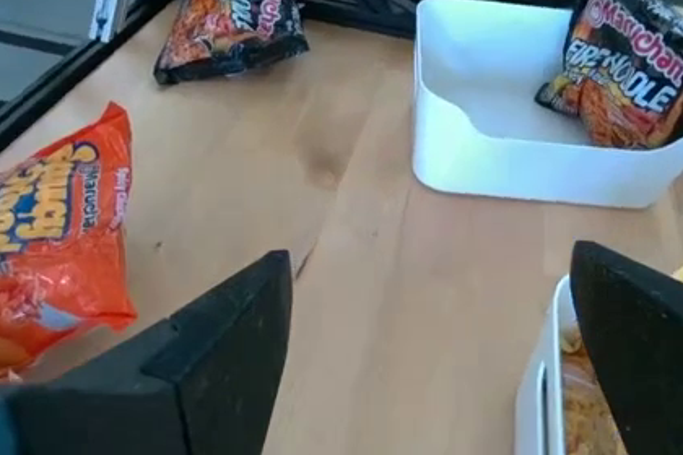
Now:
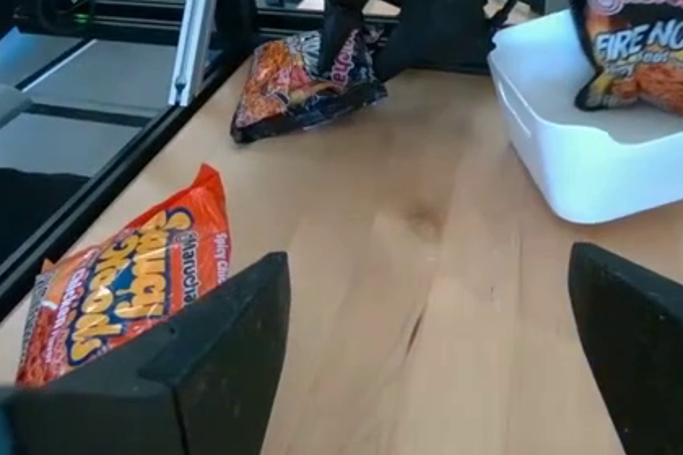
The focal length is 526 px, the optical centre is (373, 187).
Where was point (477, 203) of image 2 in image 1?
[375, 158]
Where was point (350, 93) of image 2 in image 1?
[273, 45]
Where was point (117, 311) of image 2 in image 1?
[18, 232]
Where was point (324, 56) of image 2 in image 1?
[253, 5]
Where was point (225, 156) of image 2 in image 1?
[145, 96]
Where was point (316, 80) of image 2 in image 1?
[241, 29]
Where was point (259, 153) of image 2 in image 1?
[179, 95]
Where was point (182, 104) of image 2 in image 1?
[103, 40]
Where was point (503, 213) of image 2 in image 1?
[397, 169]
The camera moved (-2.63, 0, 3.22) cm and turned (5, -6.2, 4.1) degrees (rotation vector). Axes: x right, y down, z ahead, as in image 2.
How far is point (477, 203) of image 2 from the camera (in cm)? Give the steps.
Match in image 1: (375, 158)
Lens distortion: small
Without the rotation = (375, 158) rotated by (-5, 6.2, -4.1) degrees = (432, 202)
Parallax in x = 432 − 477 = -45 px
Pixels from centre = 432 − 373 = 59 px
Depth = (focal length × move right − pixels from centre × move ahead) ÷ parallax = (526 × (-2.63) − 59 × 3.22) ÷ (-45) = (-1383.38 − 189.98) ÷ (-45) = -1573.36 ÷ (-45) = 35.0 cm
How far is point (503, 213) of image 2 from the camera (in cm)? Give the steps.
Match in image 1: (397, 169)
Lens distortion: small
Without the rotation = (397, 169) rotated by (-5, 6.2, -4.1) degrees = (455, 211)
Parallax in x = 455 − 503 = -48 px
Pixels from centre = 455 − 373 = 82 px
Depth = (focal length × move right − pixels from centre × move ahead) ÷ parallax = (526 × (-2.63) − 82 × 3.22) ÷ (-48) = (-1383.38 − 264.04) ÷ (-48) = -1647.42 ÷ (-48) = 34.3 cm
